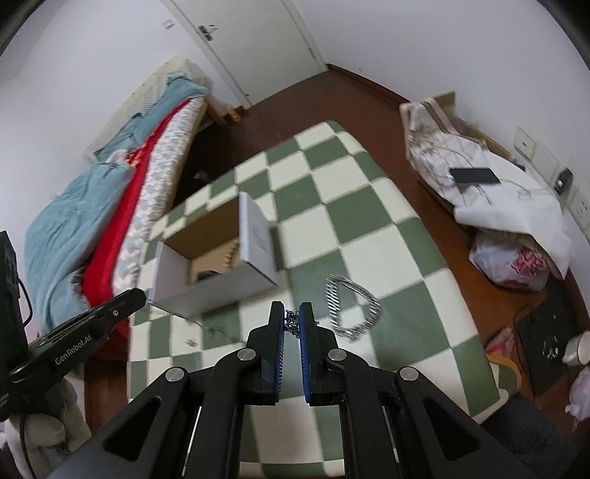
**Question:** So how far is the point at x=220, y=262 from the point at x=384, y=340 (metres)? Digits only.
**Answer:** 0.271

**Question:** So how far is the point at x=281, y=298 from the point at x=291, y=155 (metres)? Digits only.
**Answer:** 0.290

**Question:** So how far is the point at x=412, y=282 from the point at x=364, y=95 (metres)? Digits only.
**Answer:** 1.561

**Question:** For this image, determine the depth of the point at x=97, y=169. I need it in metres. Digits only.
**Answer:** 0.818

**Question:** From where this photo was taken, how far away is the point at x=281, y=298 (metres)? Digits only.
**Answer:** 0.283

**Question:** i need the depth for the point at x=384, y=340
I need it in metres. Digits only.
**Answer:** 0.206

